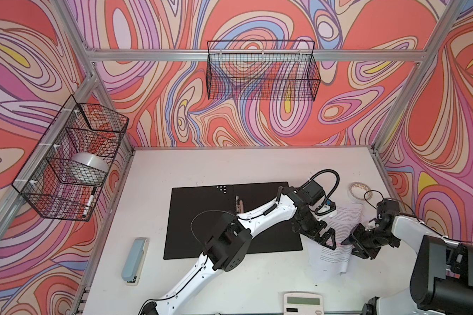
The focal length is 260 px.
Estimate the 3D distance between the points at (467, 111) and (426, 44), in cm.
30.7
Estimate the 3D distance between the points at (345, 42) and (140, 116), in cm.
87.0
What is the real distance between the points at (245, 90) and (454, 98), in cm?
71.3
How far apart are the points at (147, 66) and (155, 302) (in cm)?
80.6
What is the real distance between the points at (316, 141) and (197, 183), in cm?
61.5
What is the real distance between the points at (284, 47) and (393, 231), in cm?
70.5
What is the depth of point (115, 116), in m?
0.868
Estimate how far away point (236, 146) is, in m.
1.274
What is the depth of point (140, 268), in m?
0.858
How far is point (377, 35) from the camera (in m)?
0.914
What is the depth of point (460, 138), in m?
0.798
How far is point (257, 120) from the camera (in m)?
1.180
